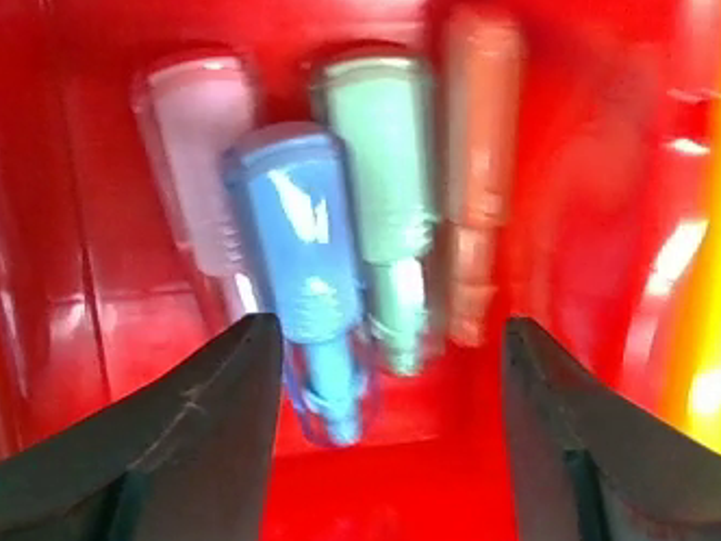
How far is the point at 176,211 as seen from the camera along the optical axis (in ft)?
0.604

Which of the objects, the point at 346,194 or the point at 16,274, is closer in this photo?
the point at 16,274

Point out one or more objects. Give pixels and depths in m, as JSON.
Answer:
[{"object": "pale pink stick", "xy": [194, 151], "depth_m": 0.177}]

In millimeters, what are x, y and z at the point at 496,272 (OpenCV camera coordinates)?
(32, 0, 198)

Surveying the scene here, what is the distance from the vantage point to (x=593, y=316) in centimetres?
16.9

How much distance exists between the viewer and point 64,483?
80 millimetres

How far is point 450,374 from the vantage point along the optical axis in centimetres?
22.6

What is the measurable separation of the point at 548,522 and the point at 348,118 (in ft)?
0.337

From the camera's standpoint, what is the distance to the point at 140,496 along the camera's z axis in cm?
8.1

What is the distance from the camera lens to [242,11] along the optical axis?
173 mm

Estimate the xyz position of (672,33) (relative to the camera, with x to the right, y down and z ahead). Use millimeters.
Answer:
(47, -36, 123)

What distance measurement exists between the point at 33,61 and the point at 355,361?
9.7cm

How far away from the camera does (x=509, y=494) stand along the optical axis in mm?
224

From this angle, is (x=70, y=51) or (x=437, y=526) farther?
(x=437, y=526)

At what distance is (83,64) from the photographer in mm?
174

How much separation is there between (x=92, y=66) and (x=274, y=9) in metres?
0.039

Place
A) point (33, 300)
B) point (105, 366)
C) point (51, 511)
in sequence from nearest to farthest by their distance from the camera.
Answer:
point (51, 511) < point (33, 300) < point (105, 366)

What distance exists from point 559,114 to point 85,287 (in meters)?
0.112
